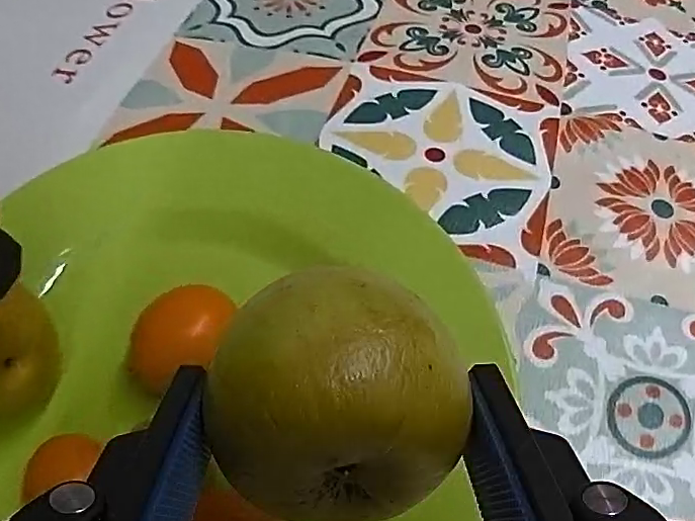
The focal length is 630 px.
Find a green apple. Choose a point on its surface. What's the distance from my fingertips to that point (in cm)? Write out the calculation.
Where the fingertips would meet: pixel (342, 384), depth ≈ 12.9 cm
Green apple: pixel (336, 399), depth ≈ 9.6 cm
Ahead = object depth - fingertip depth = 9.6 - 12.9 = -3.3 cm
Right of the fingertips ≈ -0.1 cm
Down from the fingertips ≈ -0.7 cm
Total distance = √(ahead² + right² + down²) = √((-3.3)² + (-0.1)² + (-0.7)²) = 3.4 cm
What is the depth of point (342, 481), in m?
0.105
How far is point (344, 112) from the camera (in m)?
0.272
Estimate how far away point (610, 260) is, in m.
0.222
